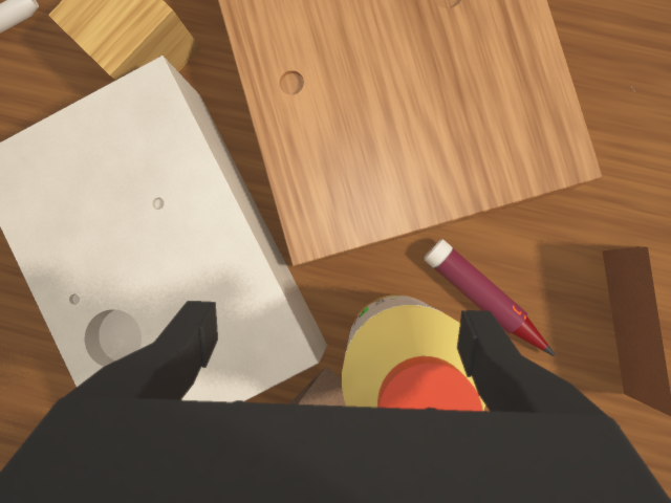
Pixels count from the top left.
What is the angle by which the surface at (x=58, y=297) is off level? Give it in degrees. 0
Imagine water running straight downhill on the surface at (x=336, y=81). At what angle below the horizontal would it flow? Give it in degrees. 0
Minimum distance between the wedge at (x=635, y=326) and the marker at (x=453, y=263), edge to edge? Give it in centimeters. 4
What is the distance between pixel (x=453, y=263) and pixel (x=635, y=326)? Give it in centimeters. 10
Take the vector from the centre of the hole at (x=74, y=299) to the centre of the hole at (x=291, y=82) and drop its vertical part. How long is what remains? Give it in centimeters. 15
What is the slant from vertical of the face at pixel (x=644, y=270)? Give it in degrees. 0
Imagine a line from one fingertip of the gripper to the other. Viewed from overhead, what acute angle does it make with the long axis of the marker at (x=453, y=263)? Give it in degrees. 40
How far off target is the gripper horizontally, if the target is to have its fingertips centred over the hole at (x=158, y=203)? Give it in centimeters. 10
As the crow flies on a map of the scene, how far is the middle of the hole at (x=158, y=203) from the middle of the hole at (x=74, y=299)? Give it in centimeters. 6
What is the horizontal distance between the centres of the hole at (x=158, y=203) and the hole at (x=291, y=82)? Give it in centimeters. 9
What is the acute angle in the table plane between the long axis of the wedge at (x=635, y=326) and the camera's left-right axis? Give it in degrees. 83
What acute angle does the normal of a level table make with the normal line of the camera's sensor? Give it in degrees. 4
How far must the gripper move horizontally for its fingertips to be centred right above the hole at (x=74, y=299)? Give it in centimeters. 13
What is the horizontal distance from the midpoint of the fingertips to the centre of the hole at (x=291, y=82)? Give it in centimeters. 12
